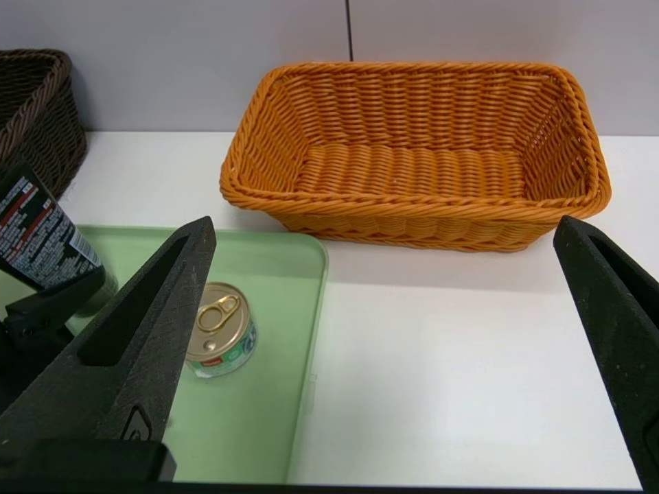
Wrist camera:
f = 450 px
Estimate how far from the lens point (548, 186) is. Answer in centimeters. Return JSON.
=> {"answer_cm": 37.7}
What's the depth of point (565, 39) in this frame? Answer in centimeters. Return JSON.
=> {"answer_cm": 39.8}
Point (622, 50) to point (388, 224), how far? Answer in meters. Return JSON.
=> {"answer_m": 0.278}
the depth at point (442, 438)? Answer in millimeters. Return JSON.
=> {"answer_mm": 297}
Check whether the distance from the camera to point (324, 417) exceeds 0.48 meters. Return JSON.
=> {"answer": false}
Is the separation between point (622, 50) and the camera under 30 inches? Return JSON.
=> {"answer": true}
